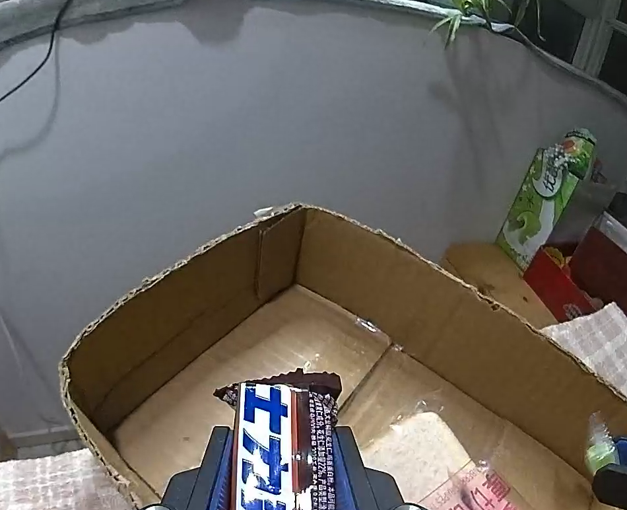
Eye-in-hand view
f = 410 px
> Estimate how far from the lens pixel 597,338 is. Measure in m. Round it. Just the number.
0.28
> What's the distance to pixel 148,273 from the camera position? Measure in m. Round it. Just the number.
0.55
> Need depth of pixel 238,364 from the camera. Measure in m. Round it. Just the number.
0.20
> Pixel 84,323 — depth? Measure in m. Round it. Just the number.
0.56
